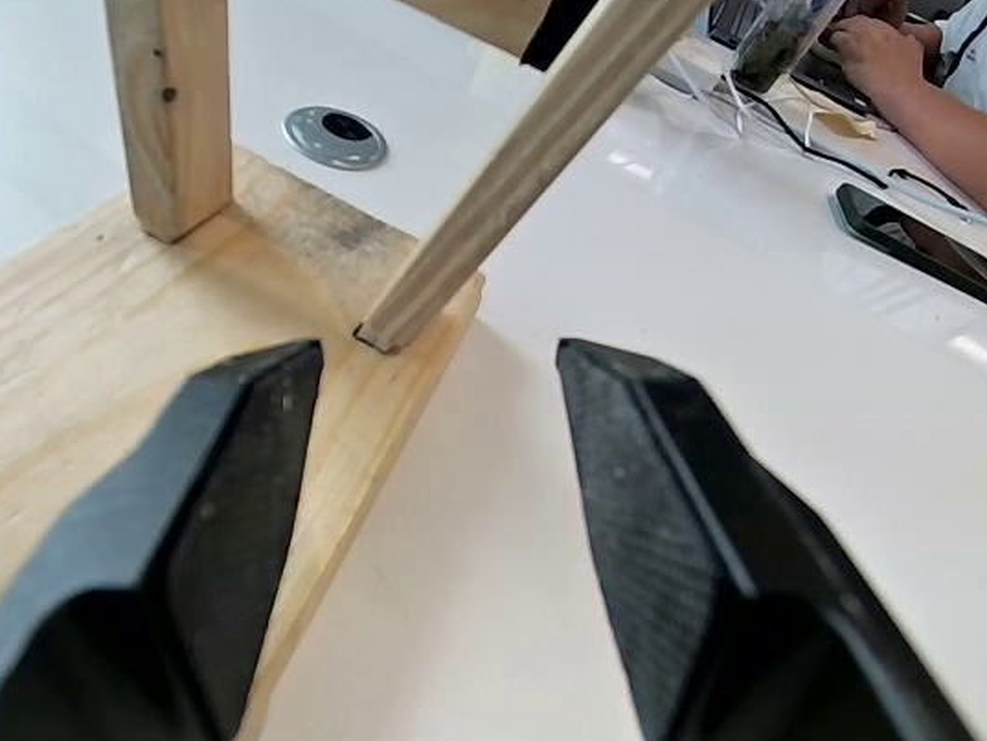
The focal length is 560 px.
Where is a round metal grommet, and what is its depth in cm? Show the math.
Position in the image: (331, 136)
Edge pixels: (283, 125), (386, 151)
Span in pixels = √((386 - 283)² + (151 - 125)²) = 106 px
Physical span ≈ 5.9 cm
Depth = focal length × physical span / span in pixels = 560 × 5.9 / 106 = 31.2 cm
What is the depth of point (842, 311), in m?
0.371
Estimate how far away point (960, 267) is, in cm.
46.3
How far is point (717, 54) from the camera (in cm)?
62.3
